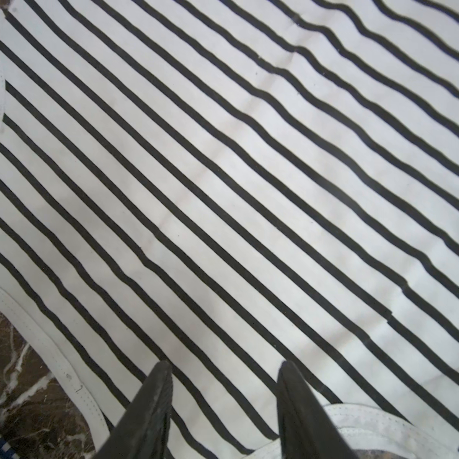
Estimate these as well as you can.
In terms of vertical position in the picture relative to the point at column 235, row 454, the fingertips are further up.
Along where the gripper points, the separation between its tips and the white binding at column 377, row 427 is 0.02 meters.
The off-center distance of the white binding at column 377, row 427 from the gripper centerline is 0.09 meters right.
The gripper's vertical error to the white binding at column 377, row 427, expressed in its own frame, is 0.07 meters down.
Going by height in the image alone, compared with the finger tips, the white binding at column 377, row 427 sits lower.
